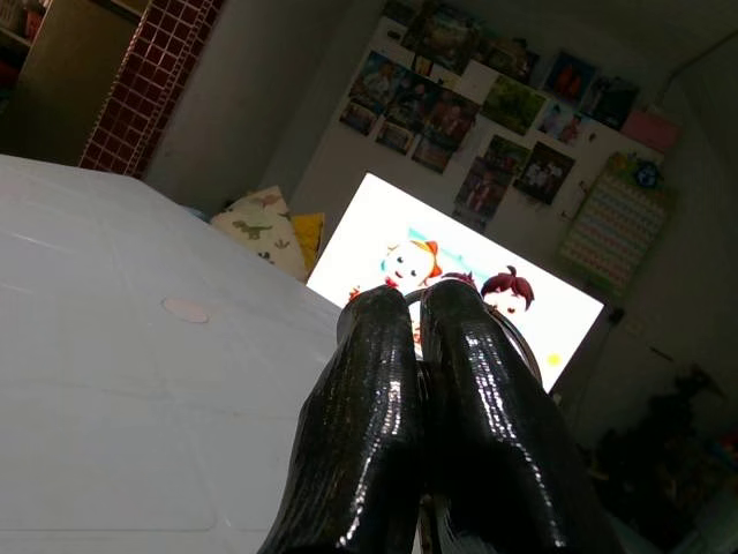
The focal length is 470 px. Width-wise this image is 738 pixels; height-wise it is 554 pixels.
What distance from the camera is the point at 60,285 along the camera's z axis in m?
0.392

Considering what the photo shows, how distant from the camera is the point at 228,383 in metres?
0.384

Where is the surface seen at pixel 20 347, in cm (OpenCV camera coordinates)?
(-22.0, 4.8, 29.1)

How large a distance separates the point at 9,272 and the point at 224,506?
10.54 inches

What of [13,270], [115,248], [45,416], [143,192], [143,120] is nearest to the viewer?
[45,416]

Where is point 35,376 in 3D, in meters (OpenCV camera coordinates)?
(-0.198, 0.062, 0.274)

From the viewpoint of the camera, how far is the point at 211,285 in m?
0.585

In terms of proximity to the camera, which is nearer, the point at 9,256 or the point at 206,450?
the point at 206,450

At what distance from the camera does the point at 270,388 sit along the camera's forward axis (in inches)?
16.25

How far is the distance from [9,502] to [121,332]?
18.6cm

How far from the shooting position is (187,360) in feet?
1.256

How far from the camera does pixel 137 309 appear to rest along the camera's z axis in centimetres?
42.2

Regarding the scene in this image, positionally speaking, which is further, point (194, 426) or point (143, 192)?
point (143, 192)

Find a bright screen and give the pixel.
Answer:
(449, 264)

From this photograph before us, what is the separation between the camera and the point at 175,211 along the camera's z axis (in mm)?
847

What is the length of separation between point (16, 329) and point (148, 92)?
1439mm

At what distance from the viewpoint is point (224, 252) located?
78.4cm

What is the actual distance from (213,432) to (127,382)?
0.222 feet
